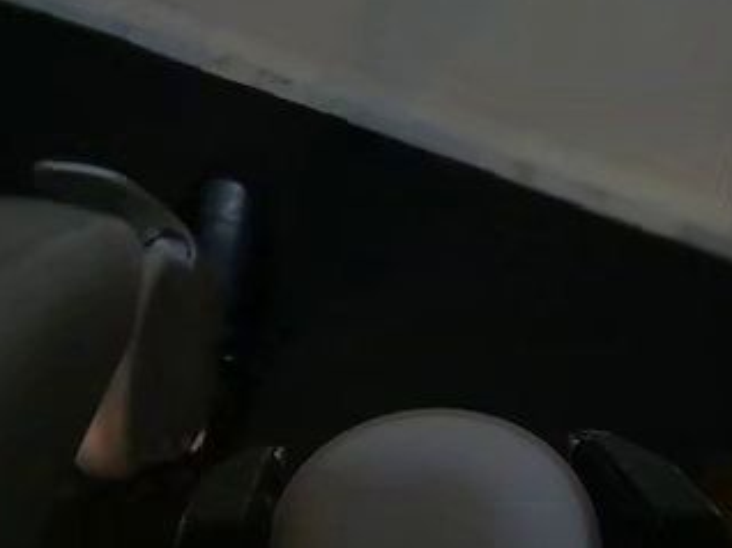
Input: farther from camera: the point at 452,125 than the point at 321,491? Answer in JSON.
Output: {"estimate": true}
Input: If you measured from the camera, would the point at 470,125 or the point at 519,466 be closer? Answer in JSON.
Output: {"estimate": "point at 519,466"}
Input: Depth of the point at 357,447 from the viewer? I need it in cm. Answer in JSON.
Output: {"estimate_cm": 9.8}
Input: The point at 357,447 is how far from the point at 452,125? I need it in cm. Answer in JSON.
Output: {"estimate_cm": 53.4}
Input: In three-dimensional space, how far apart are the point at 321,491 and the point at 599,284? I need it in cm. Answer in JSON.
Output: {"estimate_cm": 54.2}
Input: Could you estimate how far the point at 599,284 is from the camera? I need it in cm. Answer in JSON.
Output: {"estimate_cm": 61.2}
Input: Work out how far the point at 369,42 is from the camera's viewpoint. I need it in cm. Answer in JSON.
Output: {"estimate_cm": 61.1}
